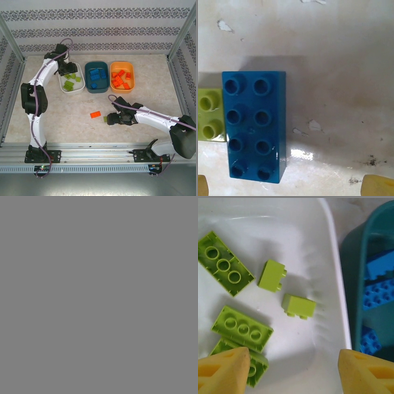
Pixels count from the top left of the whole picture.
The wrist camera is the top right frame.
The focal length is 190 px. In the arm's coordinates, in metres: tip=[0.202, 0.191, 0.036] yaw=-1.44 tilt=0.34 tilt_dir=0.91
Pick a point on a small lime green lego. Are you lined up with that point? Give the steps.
Small lime green lego: at (200, 115)
Where the gripper would land: (294, 159)
Error right in the picture ≈ -0.052 m
Error up in the picture ≈ 0.031 m
Picture right, in the arm's axes = (cos(yaw), sin(yaw)) = (cos(-1.44), sin(-1.44)) = (0.130, -0.991)
Picture up, in the arm's axes = (-sin(yaw), cos(yaw)) = (0.991, 0.130)
Move = error right × picture right + error up × picture up = -0.052 × (0.130, -0.991) + 0.031 × (0.991, 0.130) = (0.024, 0.056) m
Target = tip + move = (0.202, 0.191) + (0.024, 0.056) = (0.226, 0.247) m
Length of the move = √(0.024² + 0.056²) = 0.061 m
Lined up (within 0.02 m)? 0.061 ≥ 0.02, so no
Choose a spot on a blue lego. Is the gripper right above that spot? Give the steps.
Blue lego: at (256, 124)
Where the gripper would land: (294, 159)
Error right in the picture ≈ -0.018 m
Error up in the picture ≈ 0.028 m
Picture right, in the arm's axes = (cos(yaw), sin(yaw)) = (cos(-1.44), sin(-1.44)) = (0.130, -0.991)
Picture up, in the arm's axes = (-sin(yaw), cos(yaw)) = (0.991, 0.130)
Move = error right × picture right + error up × picture up = -0.018 × (0.130, -0.991) + 0.028 × (0.991, 0.130) = (0.025, 0.021) m
Target = tip + move = (0.202, 0.191) + (0.025, 0.021) = (0.227, 0.212) m
Length of the move = √(0.025² + 0.021²) = 0.033 m
Lined up (within 0.02 m)? 0.033 ≥ 0.02, so no
